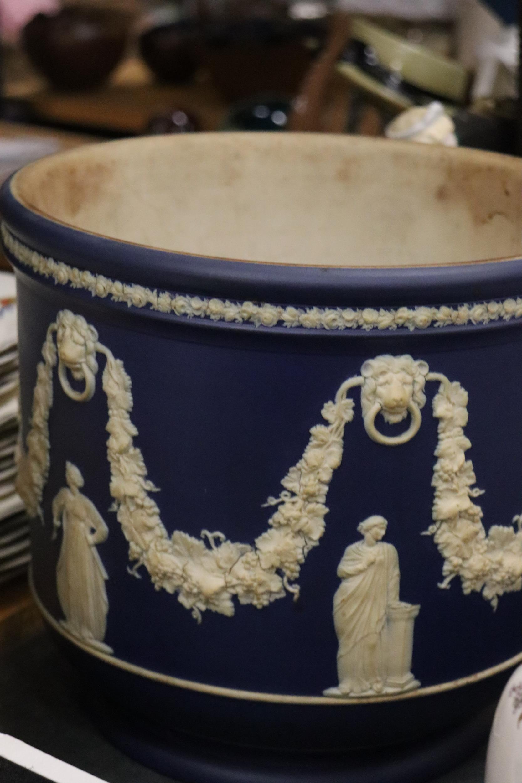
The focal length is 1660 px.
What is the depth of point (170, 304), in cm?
59.9
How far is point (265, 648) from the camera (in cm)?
63.3
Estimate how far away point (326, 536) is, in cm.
61.8
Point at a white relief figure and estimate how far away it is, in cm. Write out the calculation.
Pixel: (80, 562)
Endpoints: (69, 462), (90, 645)
Span in the image = sqrt((90 - 69)^2 + (645 - 462)^2) = 184 px
Real span: about 7.3 cm
Distance from the camera = focal length * real span / span in the image = 1660 * 7.3 / 184 = 65.9 cm
